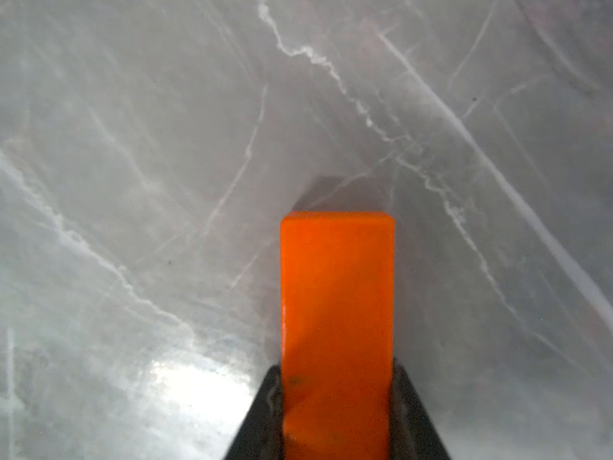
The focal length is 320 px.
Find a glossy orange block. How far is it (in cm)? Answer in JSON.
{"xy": [336, 247], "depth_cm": 7.7}
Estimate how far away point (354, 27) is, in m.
0.091
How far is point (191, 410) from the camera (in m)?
0.098
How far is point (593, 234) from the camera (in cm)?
9.5
